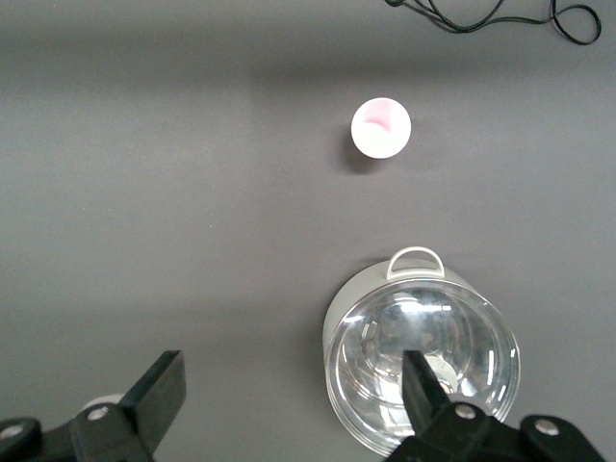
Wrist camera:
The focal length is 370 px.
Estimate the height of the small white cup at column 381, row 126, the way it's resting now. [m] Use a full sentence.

The small white cup at column 381, row 126 rises 0.068 metres from the tabletop.

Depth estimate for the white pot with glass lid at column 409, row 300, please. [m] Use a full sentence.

The scene depth at the white pot with glass lid at column 409, row 300 is 0.558 metres.

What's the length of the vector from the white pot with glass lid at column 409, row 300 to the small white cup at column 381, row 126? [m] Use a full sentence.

The small white cup at column 381, row 126 lies at a distance from the white pot with glass lid at column 409, row 300 of about 0.264 metres.

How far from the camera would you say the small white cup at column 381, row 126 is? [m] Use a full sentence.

The z-distance from the camera to the small white cup at column 381, row 126 is 0.556 metres.

